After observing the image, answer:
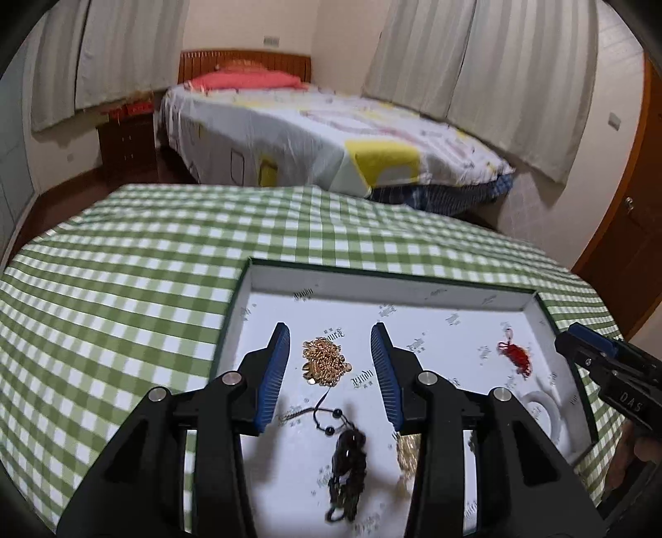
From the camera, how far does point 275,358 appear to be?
94mm

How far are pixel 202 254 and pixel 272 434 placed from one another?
18.8 centimetres

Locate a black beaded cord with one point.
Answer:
(348, 464)

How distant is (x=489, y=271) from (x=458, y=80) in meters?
1.667

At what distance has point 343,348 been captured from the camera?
0.192 m

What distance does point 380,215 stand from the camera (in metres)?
0.404

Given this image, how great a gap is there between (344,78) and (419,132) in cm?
166.2

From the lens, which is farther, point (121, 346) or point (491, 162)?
point (491, 162)

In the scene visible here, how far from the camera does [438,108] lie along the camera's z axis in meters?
1.372

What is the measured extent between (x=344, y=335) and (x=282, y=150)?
0.445 metres

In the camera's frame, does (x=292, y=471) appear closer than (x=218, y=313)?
Yes

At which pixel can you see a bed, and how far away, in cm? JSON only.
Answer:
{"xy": [331, 137], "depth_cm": 42.1}

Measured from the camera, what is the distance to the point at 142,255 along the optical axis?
224mm

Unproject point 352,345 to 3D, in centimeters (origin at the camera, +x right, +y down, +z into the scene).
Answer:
(1.7, 6.1, 19.4)

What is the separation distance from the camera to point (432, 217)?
0.444 m

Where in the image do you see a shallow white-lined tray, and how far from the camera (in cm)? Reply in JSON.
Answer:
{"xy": [385, 274], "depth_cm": 21.9}

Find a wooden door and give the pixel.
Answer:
(633, 215)

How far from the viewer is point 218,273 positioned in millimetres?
228

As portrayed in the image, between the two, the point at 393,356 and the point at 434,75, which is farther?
the point at 434,75

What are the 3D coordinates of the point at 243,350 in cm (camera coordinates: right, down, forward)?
(-6.4, 6.1, 17.4)

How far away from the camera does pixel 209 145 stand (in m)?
0.806

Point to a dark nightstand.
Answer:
(126, 145)
